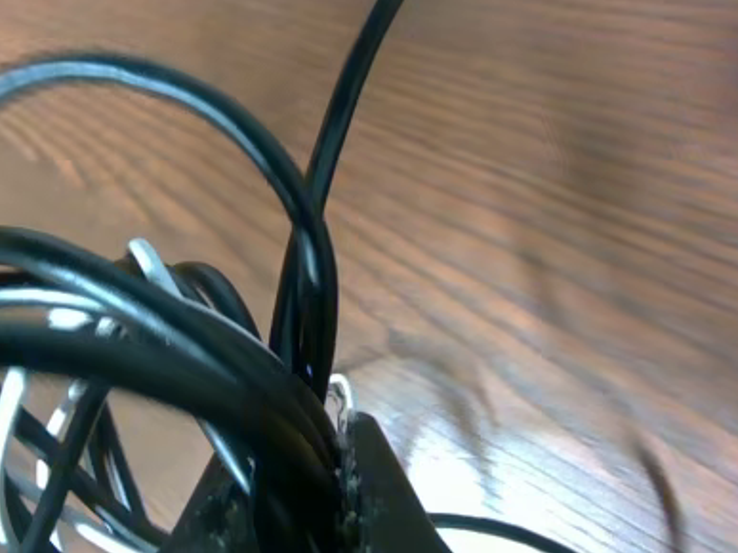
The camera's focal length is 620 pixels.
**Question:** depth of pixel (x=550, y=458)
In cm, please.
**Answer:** Depth: 24.1 cm.

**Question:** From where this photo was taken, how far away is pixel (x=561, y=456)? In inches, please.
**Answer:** I'd say 9.4 in.

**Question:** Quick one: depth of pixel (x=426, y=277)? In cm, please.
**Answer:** It's 26.9 cm away.

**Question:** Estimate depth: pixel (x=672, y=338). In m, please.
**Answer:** 0.225 m, roughly.

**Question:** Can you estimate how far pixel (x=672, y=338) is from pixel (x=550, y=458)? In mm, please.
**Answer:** About 61 mm, straight-line.

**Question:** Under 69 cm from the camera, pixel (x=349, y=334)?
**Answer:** yes

